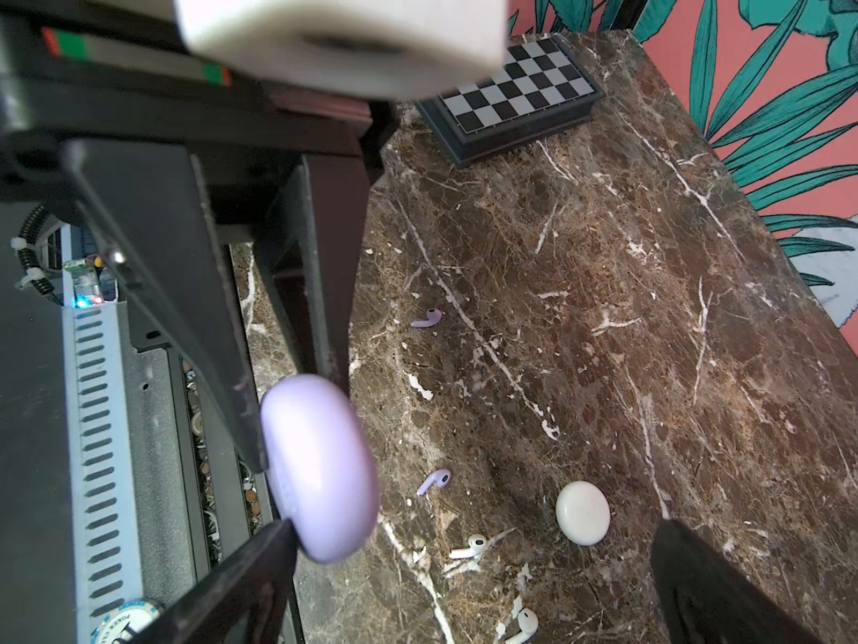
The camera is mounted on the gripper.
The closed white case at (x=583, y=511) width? 5.1 centimetres.
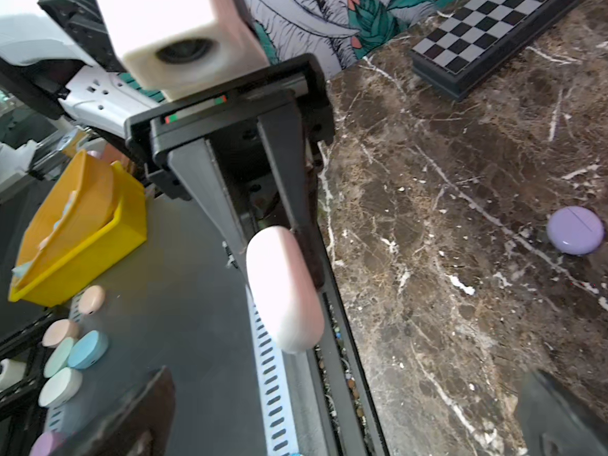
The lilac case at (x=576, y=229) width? 5.2 centimetres.
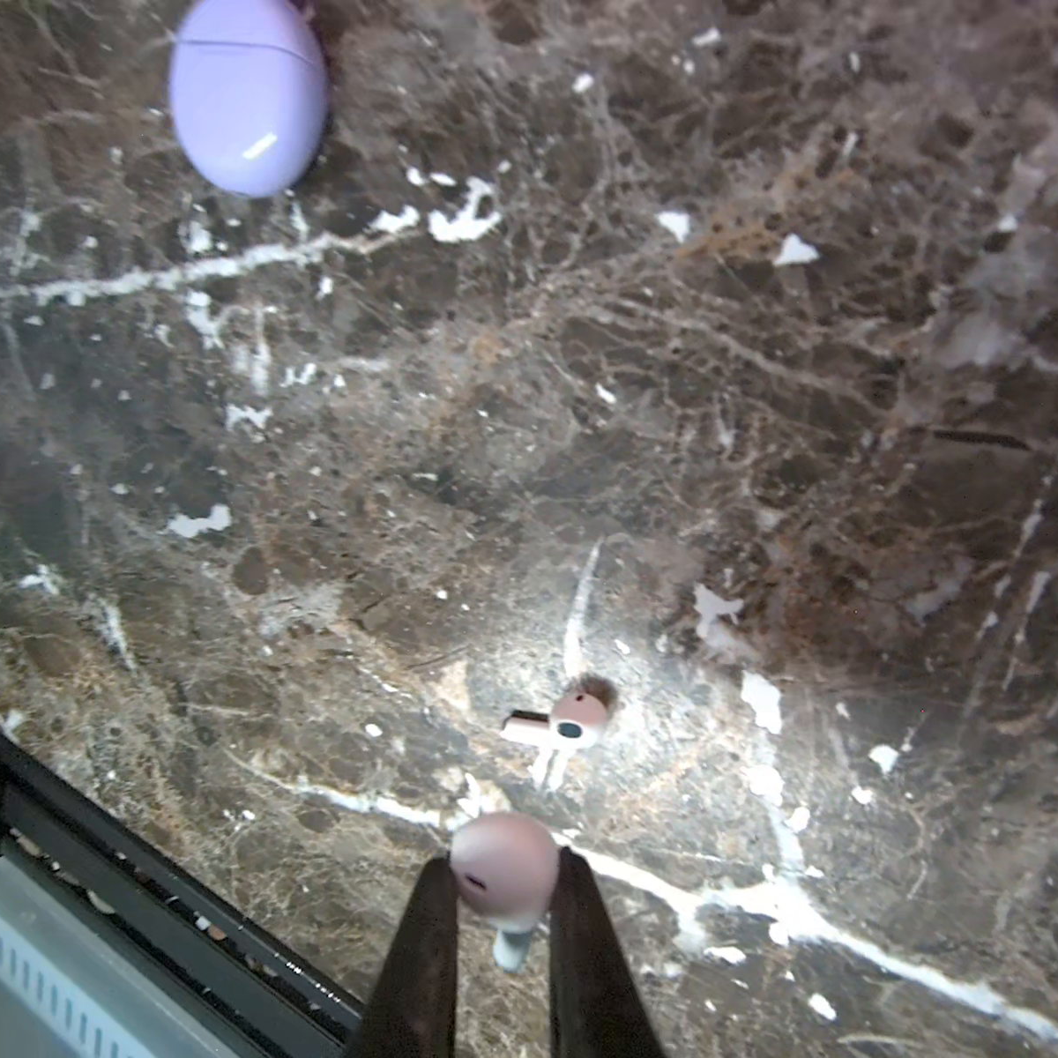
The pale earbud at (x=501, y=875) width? 1.4 centimetres.
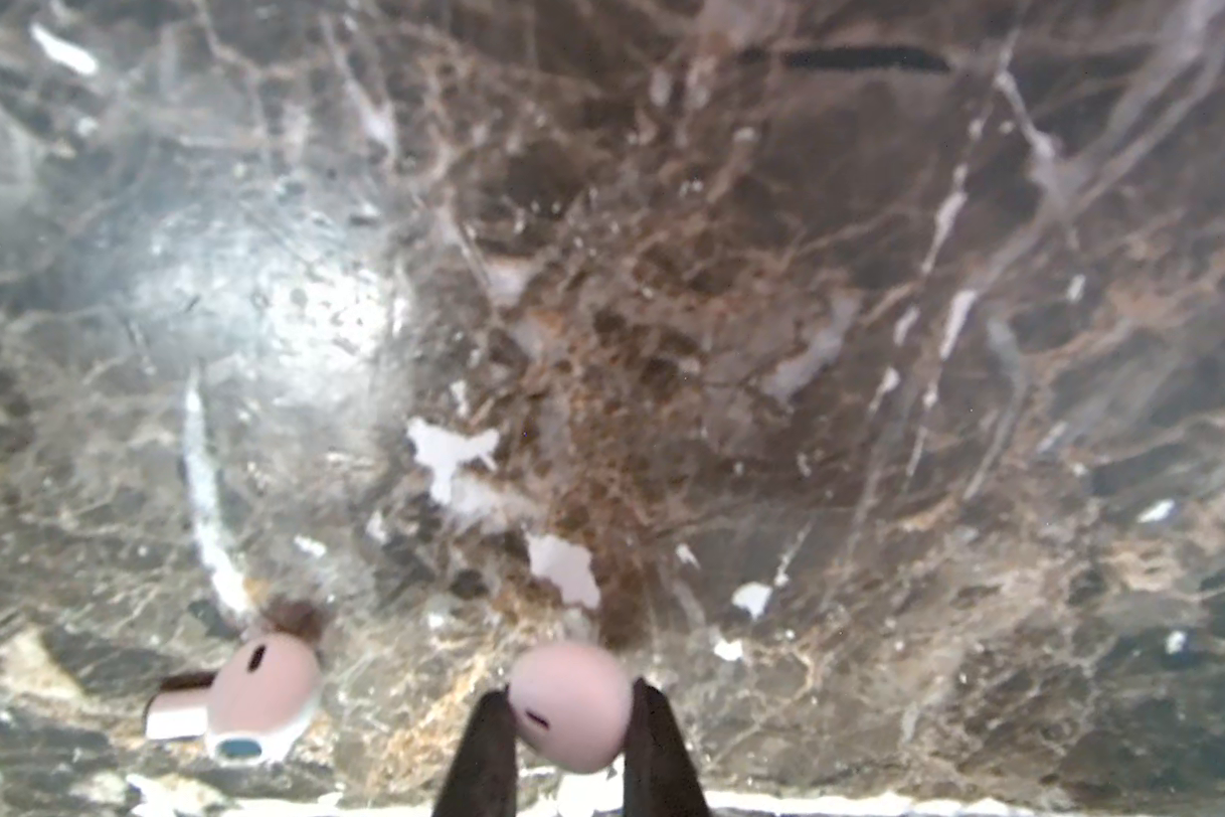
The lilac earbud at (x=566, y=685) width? 1.6 centimetres.
